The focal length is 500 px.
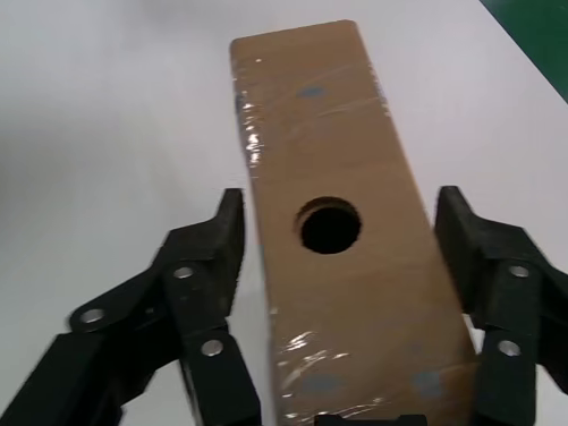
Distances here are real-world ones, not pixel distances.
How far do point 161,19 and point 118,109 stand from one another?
0.138 meters

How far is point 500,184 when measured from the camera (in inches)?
17.13

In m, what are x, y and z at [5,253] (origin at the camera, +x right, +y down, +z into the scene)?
(-0.229, 0.033, 0.421)

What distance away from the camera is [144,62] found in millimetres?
524

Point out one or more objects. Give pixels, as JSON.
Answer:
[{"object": "box", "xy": [328, 145]}]

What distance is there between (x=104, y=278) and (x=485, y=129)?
36.9cm

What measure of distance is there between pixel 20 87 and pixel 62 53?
0.191 ft

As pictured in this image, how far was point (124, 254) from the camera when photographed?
1.352 feet

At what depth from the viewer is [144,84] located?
1.667 feet

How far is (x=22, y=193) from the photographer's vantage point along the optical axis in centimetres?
45.0

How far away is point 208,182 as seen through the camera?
0.440m

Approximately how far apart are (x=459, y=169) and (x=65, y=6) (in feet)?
1.584

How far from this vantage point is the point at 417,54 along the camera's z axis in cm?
52.2

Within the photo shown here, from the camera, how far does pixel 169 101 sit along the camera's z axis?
0.493 meters

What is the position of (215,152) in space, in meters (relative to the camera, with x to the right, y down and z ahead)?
(-0.061, -0.056, 0.456)
